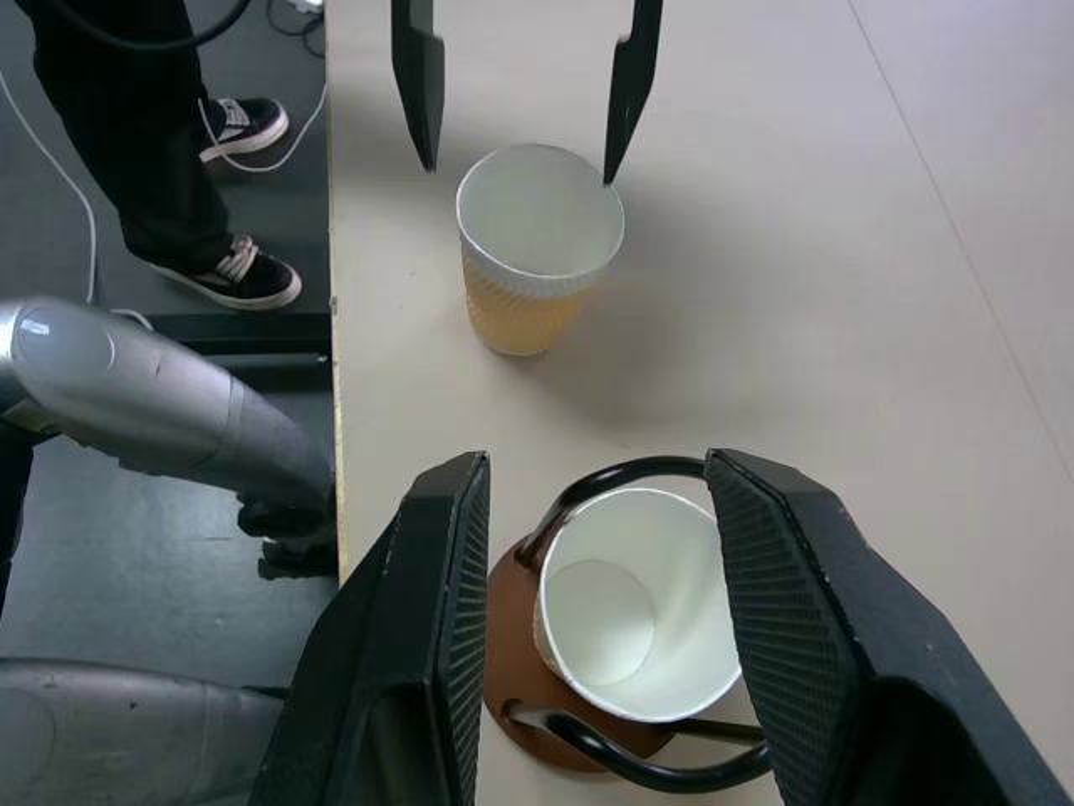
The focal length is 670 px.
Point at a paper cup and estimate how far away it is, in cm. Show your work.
Location: (539, 214)
Endpoints: (532, 145), (554, 344)
Span in the image = √((554 − 532)² + (344 − 145)²) = 200 px
True span ≈ 9.8 cm
Depth = focal length × true span / span in the image = 670 × 9.8 / 200 = 32.8 cm
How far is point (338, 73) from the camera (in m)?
0.42
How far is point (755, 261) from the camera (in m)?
0.40
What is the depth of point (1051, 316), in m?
0.42
